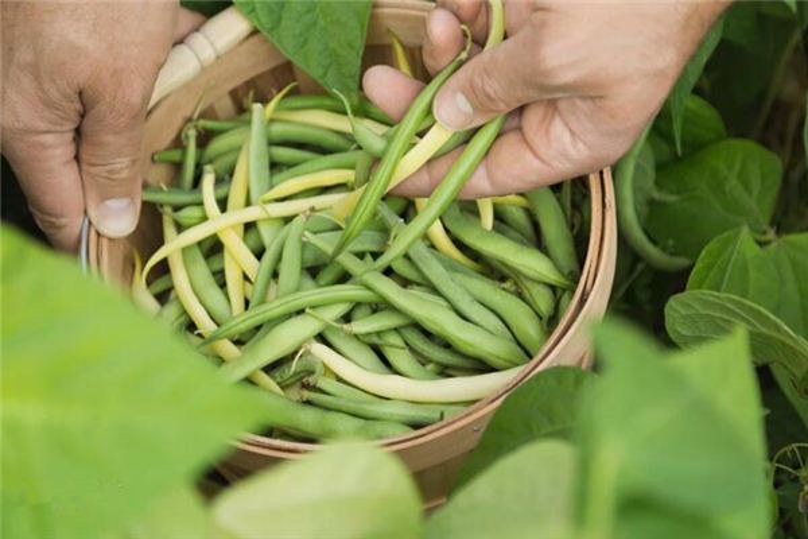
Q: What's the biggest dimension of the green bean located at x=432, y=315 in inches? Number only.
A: 5.5
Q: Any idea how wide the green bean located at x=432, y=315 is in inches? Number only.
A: 0.5
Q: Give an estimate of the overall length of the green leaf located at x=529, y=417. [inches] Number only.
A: 3.0
